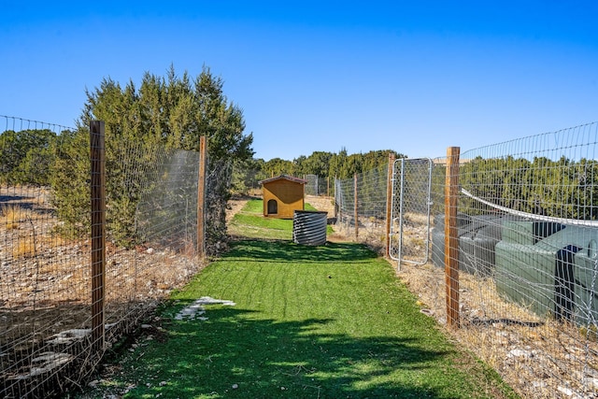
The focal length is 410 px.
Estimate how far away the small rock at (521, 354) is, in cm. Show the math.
Edges: (507, 353), (533, 354)
Physical size ~ 23.9 cm
Size in pixels = sqrt((533 - 507)**2 + (354 - 353)**2) = 26 px
Depth = focal length * physical size / size in pixels = 410 * 23.9 / 26 = 376.9 cm
